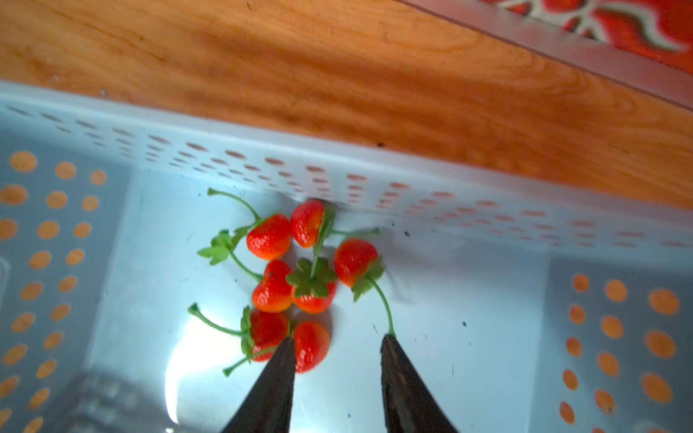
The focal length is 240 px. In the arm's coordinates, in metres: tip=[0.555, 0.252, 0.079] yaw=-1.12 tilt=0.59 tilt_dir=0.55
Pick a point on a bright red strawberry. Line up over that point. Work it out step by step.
Bright red strawberry: pixel (311, 337)
Going straight down, the gripper lands at: (347, 313)
Gap right in the image ≈ -0.020 m
Gap up in the image ≈ -0.009 m
Image right, in the arm's axes = (cos(yaw), sin(yaw)) = (cos(-1.12), sin(-1.12)) = (0.436, -0.900)
Image up, in the arm's axes = (-sin(yaw), cos(yaw)) = (0.900, 0.436)
Move = gap right * image right + gap up * image up = -0.020 * (0.436, -0.900) + (-0.009) * (0.900, 0.436) = (-0.017, 0.014) m
Goal = tip + move = (0.555, 0.252) + (-0.017, 0.014) = (0.538, 0.266) m
Distance to move = sqrt((-0.017)^2 + 0.014^2) = 0.022 m
Lined up before moving (within 0.02 m)? 0.022 >= 0.02, so no
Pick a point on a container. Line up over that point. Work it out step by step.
Container: pixel (537, 280)
Going straight down, the gripper lands at: (347, 313)
Gap right in the image ≈ 0.110 m
Gap up in the image ≈ 0.021 m
Image right, in the arm's axes = (cos(yaw), sin(yaw)) = (cos(-1.12), sin(-1.12)) = (0.436, -0.900)
Image up, in the arm's axes = (-sin(yaw), cos(yaw)) = (0.900, 0.436)
Move = gap right * image right + gap up * image up = 0.110 * (0.436, -0.900) + 0.021 * (0.900, 0.436) = (0.067, -0.090) m
Goal = tip + move = (0.555, 0.252) + (0.067, -0.090) = (0.622, 0.162) m
Distance to move = sqrt(0.067^2 + (-0.090)^2) = 0.112 m
Lined up before moving (within 0.02 m)? 0.112 >= 0.02, so no
